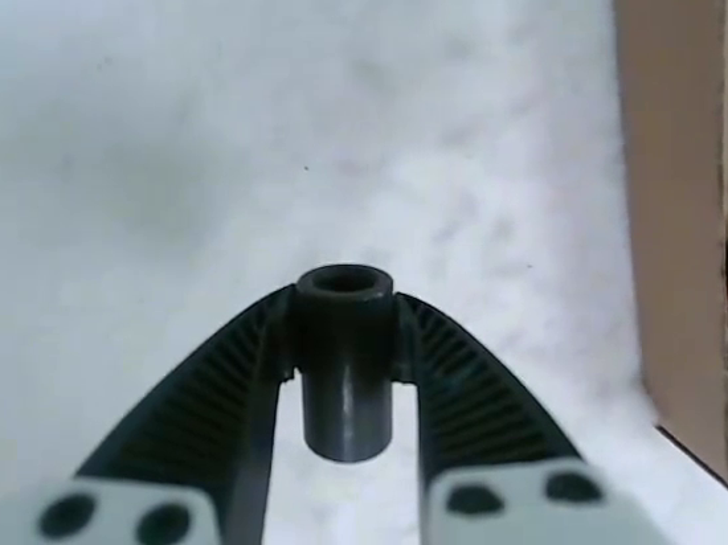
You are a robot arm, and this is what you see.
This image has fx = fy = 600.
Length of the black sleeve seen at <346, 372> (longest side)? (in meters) I'd say 0.042 meters.
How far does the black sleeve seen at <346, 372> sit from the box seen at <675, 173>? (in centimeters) approx 10.6 centimeters
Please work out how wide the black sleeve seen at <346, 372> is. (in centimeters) Close to 2.2 centimeters.
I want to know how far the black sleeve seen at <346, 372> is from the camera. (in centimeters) Depth: 12.1 centimeters.
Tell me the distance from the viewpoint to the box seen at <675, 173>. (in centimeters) The camera is 16.2 centimeters from the box seen at <675, 173>.
